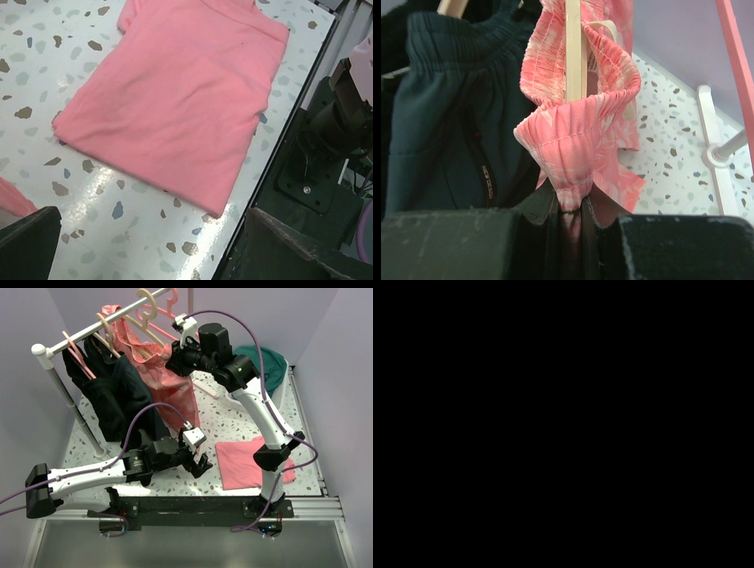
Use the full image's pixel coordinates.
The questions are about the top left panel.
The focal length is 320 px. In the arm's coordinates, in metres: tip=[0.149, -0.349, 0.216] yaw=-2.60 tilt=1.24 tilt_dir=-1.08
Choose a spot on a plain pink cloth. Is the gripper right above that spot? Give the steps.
Plain pink cloth: pixel (181, 102)
Where the gripper would land: (128, 260)
Error right in the picture ~ 0.055 m
Error up in the picture ~ 0.187 m
Picture right, in the arm's axes = (cos(yaw), sin(yaw)) = (cos(-2.60), sin(-2.60)) = (-0.857, -0.516)
Picture up, in the arm's axes = (-sin(yaw), cos(yaw)) = (0.516, -0.857)
Move = error right * picture right + error up * picture up = 0.055 * (-0.857, -0.516) + 0.187 * (0.516, -0.857) = (0.049, -0.189) m
Target = tip + move = (0.149, -0.349) + (0.049, -0.189) = (0.198, -0.538) m
Length of the move = sqrt(0.049**2 + (-0.189)**2) = 0.195 m
Lined up (within 0.02 m)? 0.195 >= 0.02, so no
